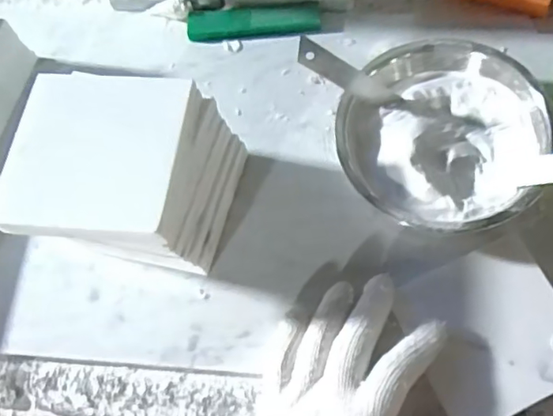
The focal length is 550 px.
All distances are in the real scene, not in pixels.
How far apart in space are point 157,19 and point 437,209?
1.011 ft

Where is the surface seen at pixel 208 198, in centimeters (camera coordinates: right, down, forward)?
(-4.6, -0.6, 38.7)

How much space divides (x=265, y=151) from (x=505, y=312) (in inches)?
8.31

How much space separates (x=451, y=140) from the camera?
386 millimetres

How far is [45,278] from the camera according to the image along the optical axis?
16.72 inches

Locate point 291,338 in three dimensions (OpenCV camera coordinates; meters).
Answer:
(0.010, 0.084, 0.360)

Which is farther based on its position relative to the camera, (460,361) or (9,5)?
(9,5)

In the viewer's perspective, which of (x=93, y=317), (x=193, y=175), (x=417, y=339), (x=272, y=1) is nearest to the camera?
(x=417, y=339)

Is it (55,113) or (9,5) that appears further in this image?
(9,5)

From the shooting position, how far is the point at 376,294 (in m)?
0.353

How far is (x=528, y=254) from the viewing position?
35.6 cm

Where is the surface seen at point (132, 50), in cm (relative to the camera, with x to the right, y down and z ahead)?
(-12.2, -13.5, 49.5)

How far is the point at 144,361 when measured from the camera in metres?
0.384

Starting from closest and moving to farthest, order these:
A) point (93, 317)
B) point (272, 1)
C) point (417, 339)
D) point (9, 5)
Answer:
point (417, 339)
point (93, 317)
point (272, 1)
point (9, 5)

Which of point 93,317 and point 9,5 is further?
point 9,5

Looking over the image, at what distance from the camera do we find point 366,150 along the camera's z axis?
0.393 metres

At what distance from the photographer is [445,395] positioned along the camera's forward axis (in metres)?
0.336

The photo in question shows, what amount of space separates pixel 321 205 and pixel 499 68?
0.165 metres

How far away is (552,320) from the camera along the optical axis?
336 millimetres

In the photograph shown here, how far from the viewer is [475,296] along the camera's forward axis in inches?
13.87

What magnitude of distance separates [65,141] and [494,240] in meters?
0.282

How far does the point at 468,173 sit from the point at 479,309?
95mm

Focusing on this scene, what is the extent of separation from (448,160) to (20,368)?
33.3 centimetres
